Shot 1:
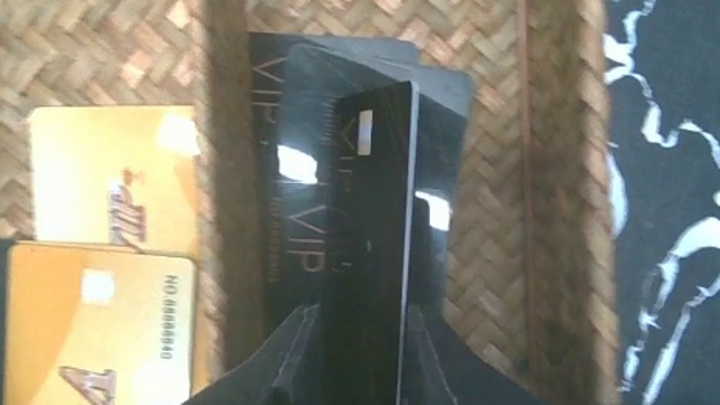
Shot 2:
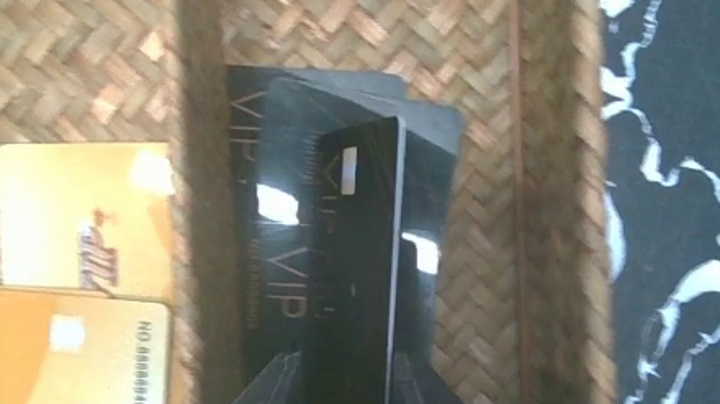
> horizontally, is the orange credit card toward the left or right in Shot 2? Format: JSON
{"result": "left"}
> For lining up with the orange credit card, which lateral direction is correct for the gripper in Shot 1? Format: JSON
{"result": "left"}
